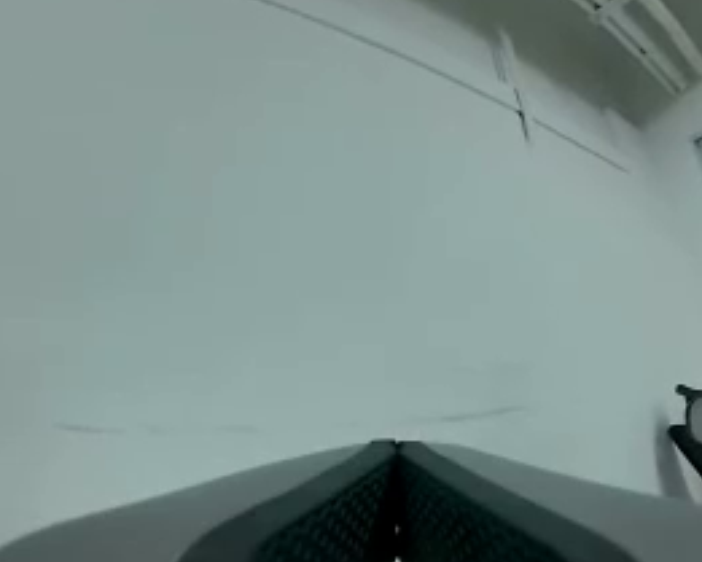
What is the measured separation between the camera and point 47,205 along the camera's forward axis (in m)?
0.602

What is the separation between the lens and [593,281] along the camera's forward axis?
1.316m

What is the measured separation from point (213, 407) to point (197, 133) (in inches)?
20.71

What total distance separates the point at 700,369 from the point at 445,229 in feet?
5.807

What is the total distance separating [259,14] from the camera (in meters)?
0.942

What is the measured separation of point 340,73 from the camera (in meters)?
1.011

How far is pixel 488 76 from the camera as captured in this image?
1385 millimetres

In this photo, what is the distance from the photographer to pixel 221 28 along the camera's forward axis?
870 millimetres

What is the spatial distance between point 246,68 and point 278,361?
26.30 inches

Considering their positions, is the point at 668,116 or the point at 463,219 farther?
the point at 668,116

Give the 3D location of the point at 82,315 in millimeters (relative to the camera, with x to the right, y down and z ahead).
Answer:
(-425, 59, 589)

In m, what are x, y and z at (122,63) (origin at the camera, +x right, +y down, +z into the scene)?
(-0.483, -0.444, 0.728)

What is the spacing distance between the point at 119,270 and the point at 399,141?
29.33 inches

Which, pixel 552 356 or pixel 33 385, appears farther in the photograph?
pixel 552 356

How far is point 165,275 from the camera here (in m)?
0.670

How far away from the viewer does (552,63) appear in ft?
6.095

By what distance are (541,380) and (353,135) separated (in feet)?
2.706

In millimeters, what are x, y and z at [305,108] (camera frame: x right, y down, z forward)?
(-113, -410, 920)

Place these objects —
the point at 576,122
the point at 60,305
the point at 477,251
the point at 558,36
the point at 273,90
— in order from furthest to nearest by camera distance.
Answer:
1. the point at 558,36
2. the point at 576,122
3. the point at 477,251
4. the point at 273,90
5. the point at 60,305

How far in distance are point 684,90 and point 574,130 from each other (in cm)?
125.7

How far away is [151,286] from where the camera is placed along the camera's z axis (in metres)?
0.655

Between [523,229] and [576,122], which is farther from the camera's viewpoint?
[576,122]

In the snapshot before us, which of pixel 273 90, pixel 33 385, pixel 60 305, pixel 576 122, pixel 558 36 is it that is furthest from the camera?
pixel 558 36
